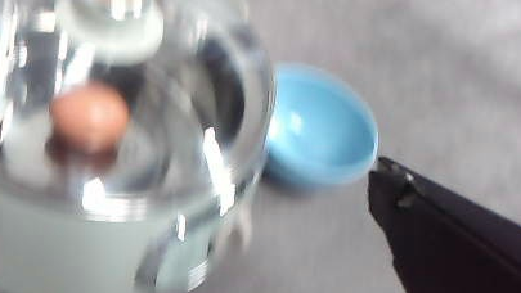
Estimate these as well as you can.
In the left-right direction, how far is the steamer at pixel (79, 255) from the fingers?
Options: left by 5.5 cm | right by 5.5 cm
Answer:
left by 5.5 cm
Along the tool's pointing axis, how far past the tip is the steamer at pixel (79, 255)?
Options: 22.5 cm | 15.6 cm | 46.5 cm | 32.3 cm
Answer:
15.6 cm
